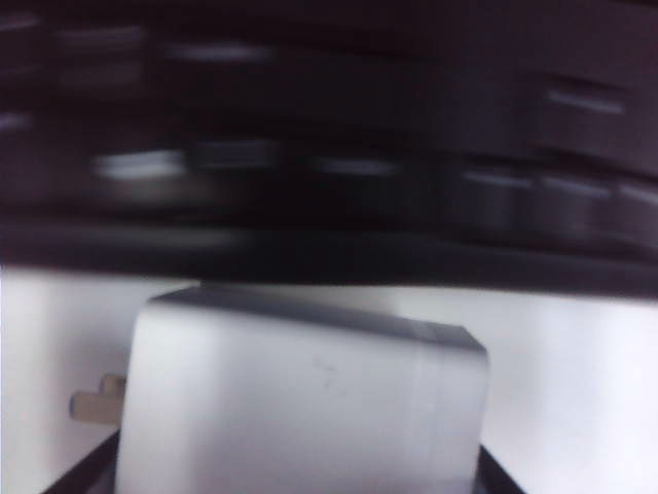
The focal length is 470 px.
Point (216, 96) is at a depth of 92 mm.
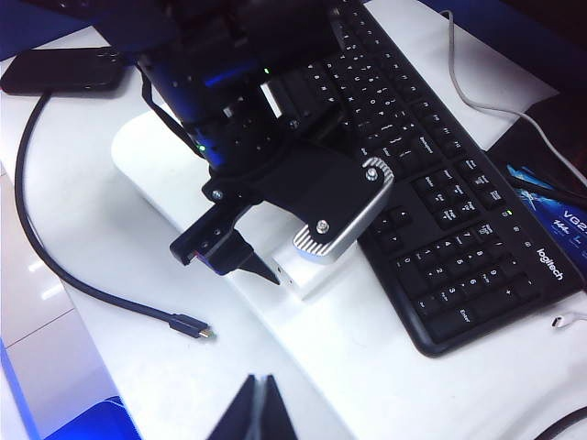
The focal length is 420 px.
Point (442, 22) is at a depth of 566 mm.
